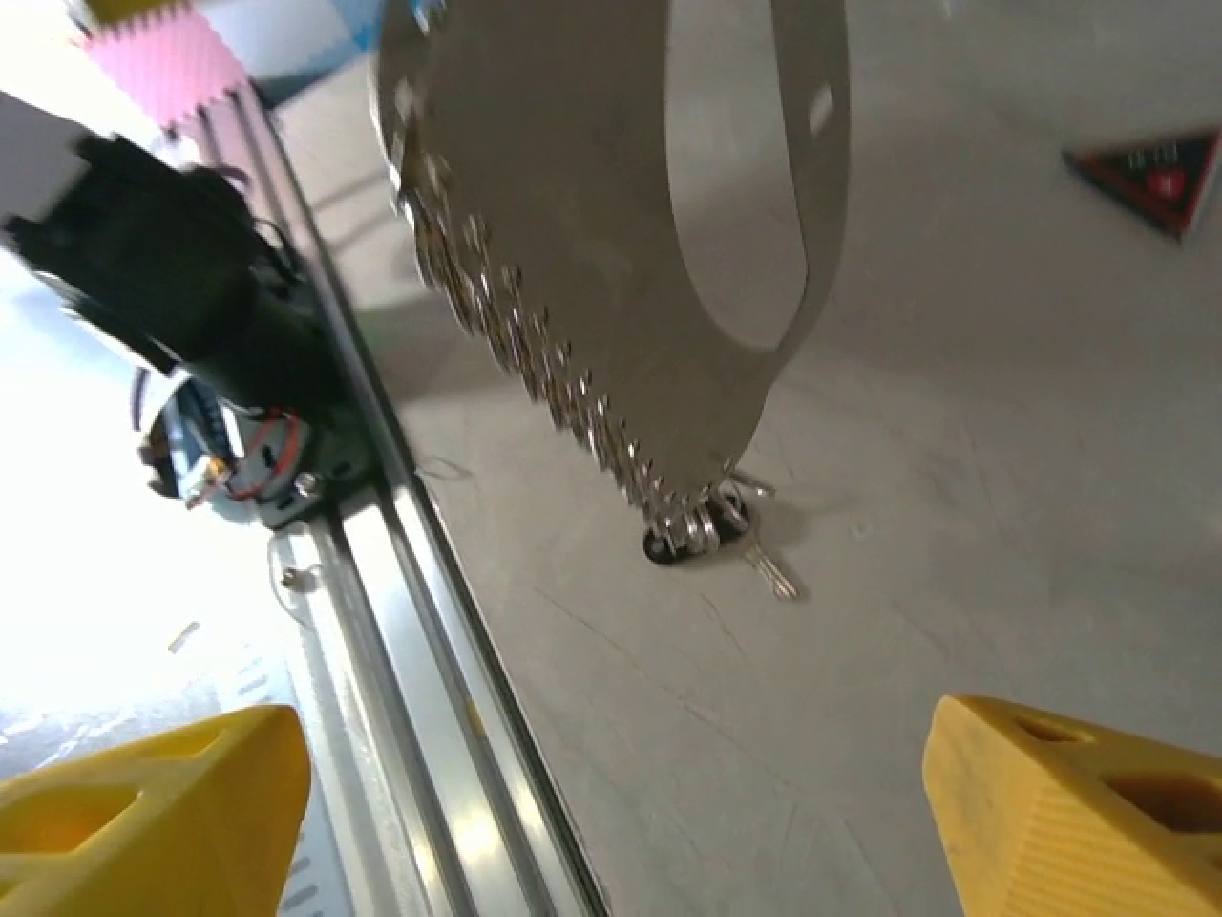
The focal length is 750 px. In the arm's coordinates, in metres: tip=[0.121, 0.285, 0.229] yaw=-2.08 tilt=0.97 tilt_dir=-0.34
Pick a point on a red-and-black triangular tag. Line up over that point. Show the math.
Red-and-black triangular tag: at (1156, 180)
Where the gripper would land: (757, 820)
Error right in the picture ≈ 0.206 m
Error up in the picture ≈ 0.253 m
Picture right, in the arm's axes = (cos(yaw), sin(yaw)) = (cos(-2.08), sin(-2.08)) = (-0.487, -0.873)
Picture up, in the arm's axes = (-sin(yaw), cos(yaw)) = (0.873, -0.487)
Move = error right × picture right + error up × picture up = 0.206 × (-0.487, -0.873) + 0.253 × (0.873, -0.487) = (0.121, -0.303) m
New position = tip + move = (0.121, 0.285) + (0.121, -0.303) = (0.242, -0.018) m
Length of the move = √(0.121² + (-0.303)²) = 0.326 m
Lined up already (within 0.02 m)? 0.326 ≥ 0.02, so no
